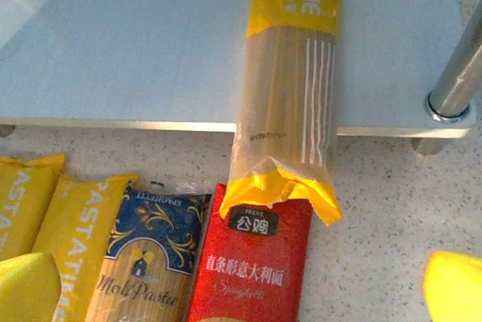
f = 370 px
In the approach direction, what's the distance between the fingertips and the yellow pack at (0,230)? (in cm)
20.0 centimetres
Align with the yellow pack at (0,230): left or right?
left
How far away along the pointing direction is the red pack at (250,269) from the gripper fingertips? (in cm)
14.1 centimetres
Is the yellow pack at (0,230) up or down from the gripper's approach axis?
down
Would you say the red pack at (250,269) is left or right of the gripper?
right
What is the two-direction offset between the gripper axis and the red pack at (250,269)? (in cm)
1.0 centimetres right; 14.7 centimetres down
